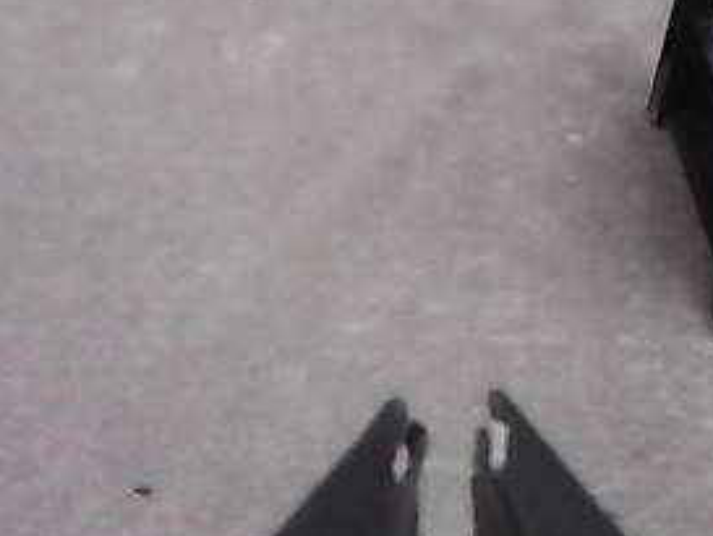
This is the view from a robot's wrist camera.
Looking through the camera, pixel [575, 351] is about 12.0 inches away.
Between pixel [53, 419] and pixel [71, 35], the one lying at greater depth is pixel [71, 35].
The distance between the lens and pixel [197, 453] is 10.7 inches.
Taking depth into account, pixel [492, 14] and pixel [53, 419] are 9.9 inches apart.
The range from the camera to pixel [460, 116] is 15.4 inches.
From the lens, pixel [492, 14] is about 17.8 inches away.
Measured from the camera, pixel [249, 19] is 17.2 inches away.
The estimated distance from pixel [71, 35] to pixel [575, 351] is 8.6 inches.
